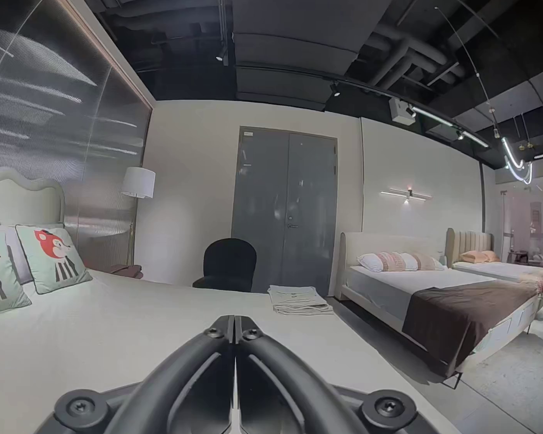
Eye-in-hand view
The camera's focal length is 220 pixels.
Along the camera's viewing axis, pixel (146,61) is 2.74 meters out.
Relative to the camera, pixel (410,208) sits at a depth of 3.21 meters.
Seen from the camera, of pixel (117,132) and pixel (105,388) the further one is pixel (117,132).
Pixel (409,213) and pixel (100,182) differ in depth, and the closer of them is pixel (100,182).
